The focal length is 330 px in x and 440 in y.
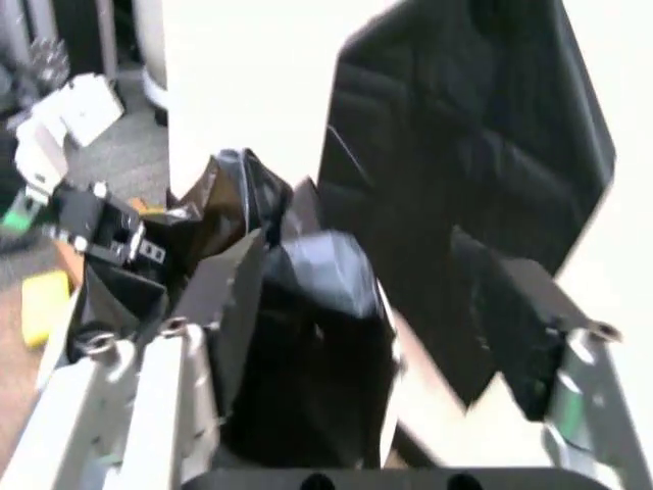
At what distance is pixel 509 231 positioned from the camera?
1.178ft

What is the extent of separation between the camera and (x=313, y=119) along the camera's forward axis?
52.2 centimetres

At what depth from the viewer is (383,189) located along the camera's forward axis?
0.444 metres

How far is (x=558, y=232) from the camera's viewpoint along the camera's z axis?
330 millimetres

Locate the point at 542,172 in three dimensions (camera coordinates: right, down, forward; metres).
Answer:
(0.219, -0.055, 0.327)

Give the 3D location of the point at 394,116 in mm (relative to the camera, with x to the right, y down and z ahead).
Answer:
(87, -118, 403)

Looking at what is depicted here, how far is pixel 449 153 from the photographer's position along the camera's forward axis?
0.381m

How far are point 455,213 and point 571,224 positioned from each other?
114mm

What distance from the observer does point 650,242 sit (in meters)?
0.315

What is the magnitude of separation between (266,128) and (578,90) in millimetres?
444

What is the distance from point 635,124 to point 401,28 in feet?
0.762

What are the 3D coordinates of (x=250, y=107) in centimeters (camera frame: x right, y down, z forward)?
(-13.3, -18.8, 60.0)

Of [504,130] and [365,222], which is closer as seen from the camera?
[504,130]

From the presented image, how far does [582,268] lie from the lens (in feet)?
1.160

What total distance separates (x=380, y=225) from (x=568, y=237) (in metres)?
0.218

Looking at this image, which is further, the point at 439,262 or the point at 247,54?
the point at 247,54

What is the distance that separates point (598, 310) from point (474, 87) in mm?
225

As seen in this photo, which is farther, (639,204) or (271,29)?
(271,29)

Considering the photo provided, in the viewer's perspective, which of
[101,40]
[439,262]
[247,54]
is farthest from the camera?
[101,40]

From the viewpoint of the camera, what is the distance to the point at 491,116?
13.54 inches

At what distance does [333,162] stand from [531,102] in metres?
0.236

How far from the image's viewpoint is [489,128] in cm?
34.8

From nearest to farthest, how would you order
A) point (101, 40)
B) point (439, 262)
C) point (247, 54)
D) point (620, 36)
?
point (620, 36) < point (439, 262) < point (247, 54) < point (101, 40)
